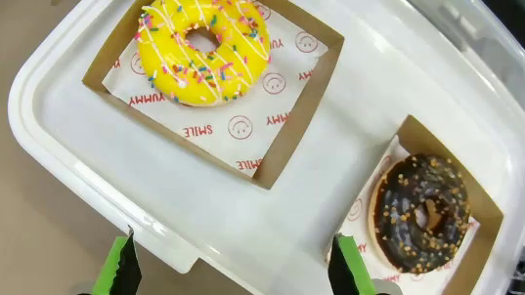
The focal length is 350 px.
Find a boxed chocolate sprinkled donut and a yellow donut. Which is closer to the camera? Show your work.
Boxed chocolate sprinkled donut: pixel (422, 221), depth ≈ 24.3 cm
Yellow donut: pixel (196, 77), depth ≈ 22.1 cm
Comparison: 22.1 < 24.3
Answer: yellow donut
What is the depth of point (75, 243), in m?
0.231
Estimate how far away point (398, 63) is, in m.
0.282
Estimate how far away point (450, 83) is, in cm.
28.9
